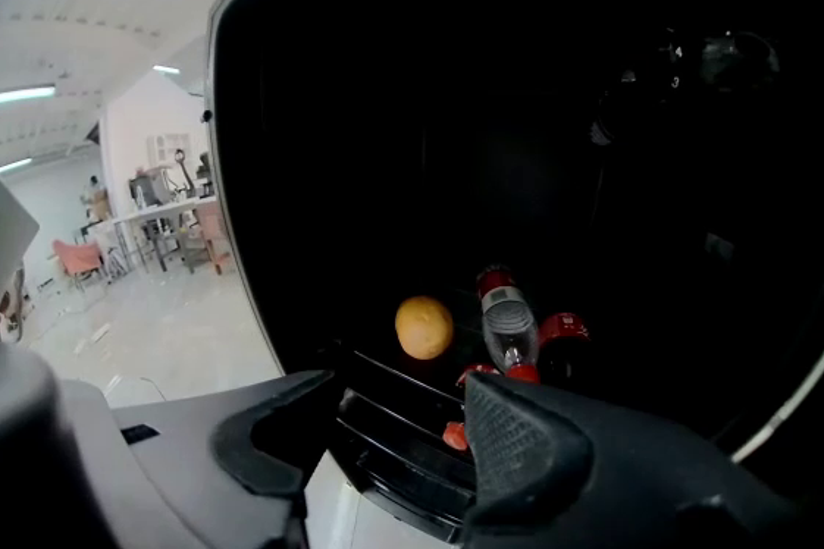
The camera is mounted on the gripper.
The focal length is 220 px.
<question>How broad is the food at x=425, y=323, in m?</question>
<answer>0.065</answer>
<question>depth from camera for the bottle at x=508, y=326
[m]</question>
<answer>0.254</answer>
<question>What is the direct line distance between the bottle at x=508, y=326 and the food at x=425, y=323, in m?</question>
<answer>0.110</answer>
